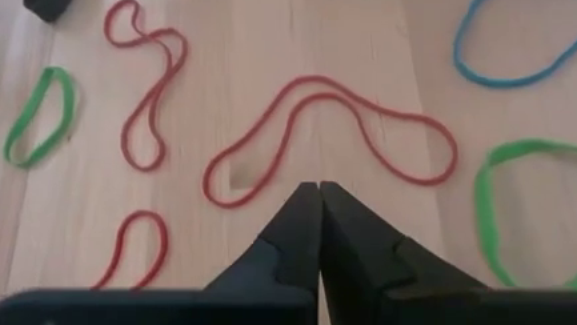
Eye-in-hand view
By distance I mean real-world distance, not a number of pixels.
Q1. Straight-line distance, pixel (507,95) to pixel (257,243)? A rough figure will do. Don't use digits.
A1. Fifteen centimetres.

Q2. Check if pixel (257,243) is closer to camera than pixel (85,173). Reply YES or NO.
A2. YES.

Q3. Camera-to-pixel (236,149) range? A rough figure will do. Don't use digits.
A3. Twenty-two centimetres.

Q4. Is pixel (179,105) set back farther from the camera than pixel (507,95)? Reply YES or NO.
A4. YES.

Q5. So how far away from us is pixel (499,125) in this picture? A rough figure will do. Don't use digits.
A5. Eighteen centimetres.

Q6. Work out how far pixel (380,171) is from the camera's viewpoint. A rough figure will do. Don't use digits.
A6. Nineteen centimetres.

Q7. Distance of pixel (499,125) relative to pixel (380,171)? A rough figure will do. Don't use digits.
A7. Five centimetres.

